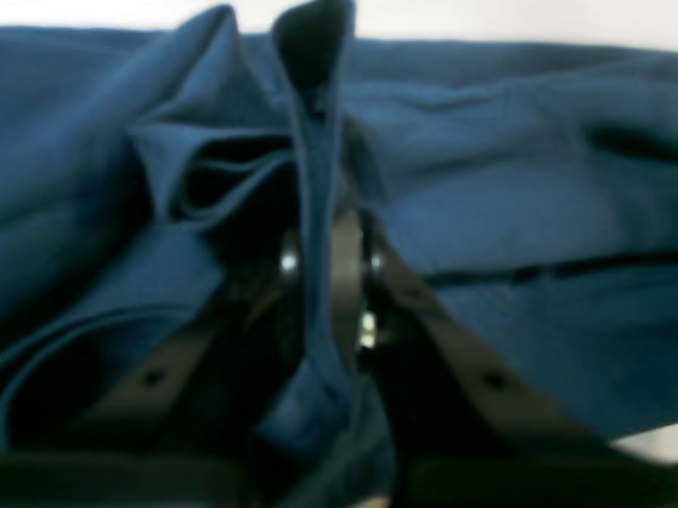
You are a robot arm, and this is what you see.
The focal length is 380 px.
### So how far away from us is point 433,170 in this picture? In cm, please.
14.6 cm

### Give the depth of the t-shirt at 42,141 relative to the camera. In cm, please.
10.5 cm

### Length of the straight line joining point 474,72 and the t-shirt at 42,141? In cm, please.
15.0 cm

